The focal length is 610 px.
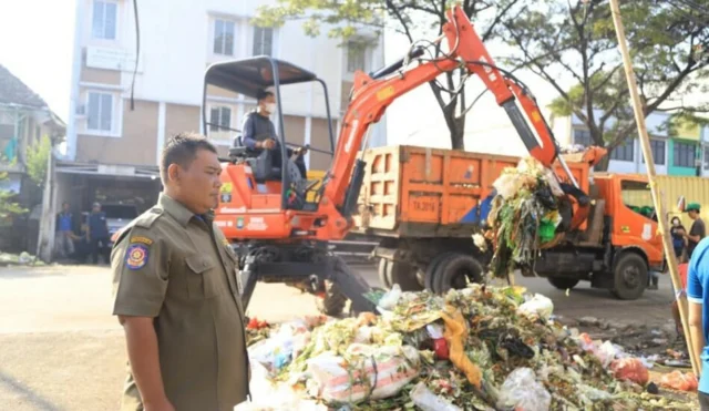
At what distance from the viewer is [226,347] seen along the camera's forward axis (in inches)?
87.7

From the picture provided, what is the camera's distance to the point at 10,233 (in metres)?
17.0

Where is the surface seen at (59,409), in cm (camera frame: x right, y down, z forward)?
(-224, 155, 464)

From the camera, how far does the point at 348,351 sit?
4.33m

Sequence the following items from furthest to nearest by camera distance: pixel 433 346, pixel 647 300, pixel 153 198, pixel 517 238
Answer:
pixel 153 198 → pixel 647 300 → pixel 517 238 → pixel 433 346

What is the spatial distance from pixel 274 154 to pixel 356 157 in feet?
3.63

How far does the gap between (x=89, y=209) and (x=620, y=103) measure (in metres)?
15.2

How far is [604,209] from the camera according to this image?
10.6m

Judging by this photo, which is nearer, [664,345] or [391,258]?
[664,345]

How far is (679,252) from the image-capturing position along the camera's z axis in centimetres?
1155

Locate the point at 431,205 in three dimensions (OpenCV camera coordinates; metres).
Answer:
(1.17, 0.00, 9.31)

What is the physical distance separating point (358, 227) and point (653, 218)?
5511 mm

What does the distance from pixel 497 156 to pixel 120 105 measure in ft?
42.0

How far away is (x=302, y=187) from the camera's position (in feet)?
23.7

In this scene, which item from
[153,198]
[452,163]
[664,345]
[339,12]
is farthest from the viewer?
[153,198]

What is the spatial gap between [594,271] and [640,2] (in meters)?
6.23

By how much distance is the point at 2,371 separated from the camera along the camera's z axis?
5.56 metres

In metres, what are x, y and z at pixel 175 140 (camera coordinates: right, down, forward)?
(-0.68, -0.25, 2.31)

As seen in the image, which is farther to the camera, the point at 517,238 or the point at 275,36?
the point at 275,36

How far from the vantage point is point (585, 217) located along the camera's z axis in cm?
1003

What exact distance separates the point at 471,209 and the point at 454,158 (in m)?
0.84

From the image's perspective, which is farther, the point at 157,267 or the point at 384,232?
the point at 384,232

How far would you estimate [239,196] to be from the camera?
23.9 ft
